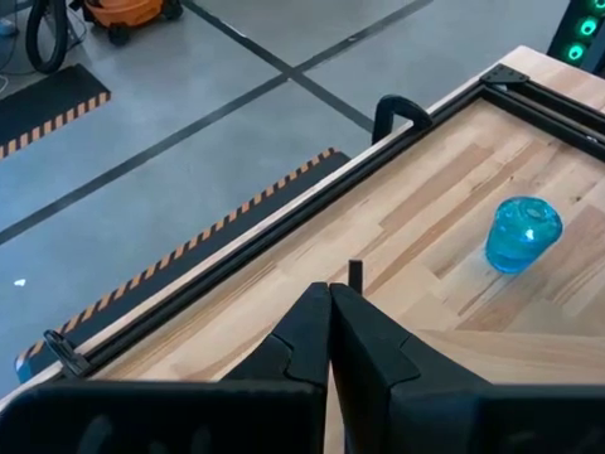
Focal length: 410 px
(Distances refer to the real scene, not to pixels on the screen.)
Q: Report the point-to-point distance between pixel 150,267 and pixel 468,338.
A: 54.7 inches.
Q: Which is the closer of the two, pixel 517,357 or pixel 362,73?
A: Pixel 517,357.
Q: what depth is pixel 527,370 at
A: 15.9 inches.
Q: Could you check which is nearer to the camera, pixel 150,267 or pixel 468,338?
A: Pixel 468,338.
Q: What is the direct line distance between pixel 517,357 and pixel 6,97?
A: 112.0 inches.
